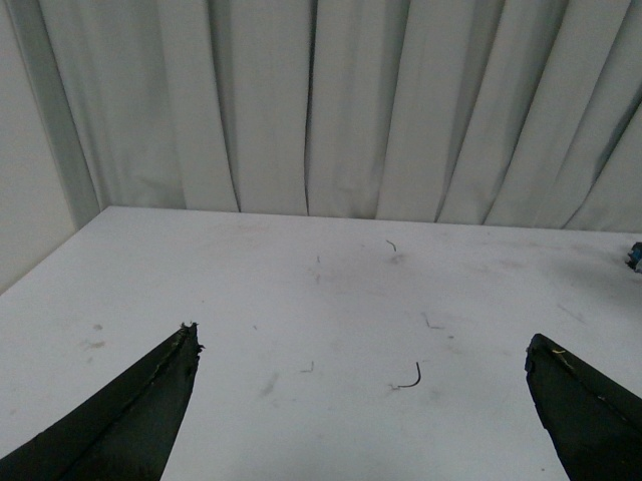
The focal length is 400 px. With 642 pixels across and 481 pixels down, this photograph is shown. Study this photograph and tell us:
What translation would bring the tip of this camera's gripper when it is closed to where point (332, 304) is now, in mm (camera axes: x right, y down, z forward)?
(5, 53, 414)

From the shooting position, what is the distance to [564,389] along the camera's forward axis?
0.085m

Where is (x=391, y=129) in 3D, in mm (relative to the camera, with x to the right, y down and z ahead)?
(105, -175, 598)

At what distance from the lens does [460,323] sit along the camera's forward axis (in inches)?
19.40

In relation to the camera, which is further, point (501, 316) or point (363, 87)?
point (363, 87)

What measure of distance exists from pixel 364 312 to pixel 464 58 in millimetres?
368

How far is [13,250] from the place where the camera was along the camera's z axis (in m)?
0.525

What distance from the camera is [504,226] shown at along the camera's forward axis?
71.3 cm

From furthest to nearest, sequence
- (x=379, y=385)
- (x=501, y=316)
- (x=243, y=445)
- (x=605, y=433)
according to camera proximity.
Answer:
(x=501, y=316) > (x=379, y=385) > (x=243, y=445) > (x=605, y=433)

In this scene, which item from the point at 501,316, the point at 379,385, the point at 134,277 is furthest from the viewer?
the point at 134,277

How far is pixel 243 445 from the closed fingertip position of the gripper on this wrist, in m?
0.294

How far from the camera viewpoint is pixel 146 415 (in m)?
0.076

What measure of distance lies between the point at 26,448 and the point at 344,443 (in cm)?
32.7

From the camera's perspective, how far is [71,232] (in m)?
0.636

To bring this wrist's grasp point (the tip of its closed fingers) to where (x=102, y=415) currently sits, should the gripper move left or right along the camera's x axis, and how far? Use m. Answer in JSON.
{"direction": "left", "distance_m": 0.047}

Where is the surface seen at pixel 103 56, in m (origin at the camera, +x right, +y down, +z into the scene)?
(-0.309, -0.270, 0.562)

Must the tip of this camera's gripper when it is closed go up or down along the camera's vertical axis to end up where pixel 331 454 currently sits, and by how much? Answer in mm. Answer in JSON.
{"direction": "down", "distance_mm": 156}

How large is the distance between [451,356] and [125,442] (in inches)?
16.66

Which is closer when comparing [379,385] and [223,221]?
[379,385]

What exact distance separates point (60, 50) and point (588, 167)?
80.6 centimetres

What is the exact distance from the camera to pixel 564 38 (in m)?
0.517

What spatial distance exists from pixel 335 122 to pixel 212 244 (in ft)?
0.875

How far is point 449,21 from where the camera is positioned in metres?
0.513

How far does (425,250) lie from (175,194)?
1.458ft

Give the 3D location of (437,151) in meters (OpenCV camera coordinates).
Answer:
(0.180, -0.146, 0.618)

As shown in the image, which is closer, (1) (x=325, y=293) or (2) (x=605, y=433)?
(2) (x=605, y=433)

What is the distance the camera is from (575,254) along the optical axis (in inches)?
25.40
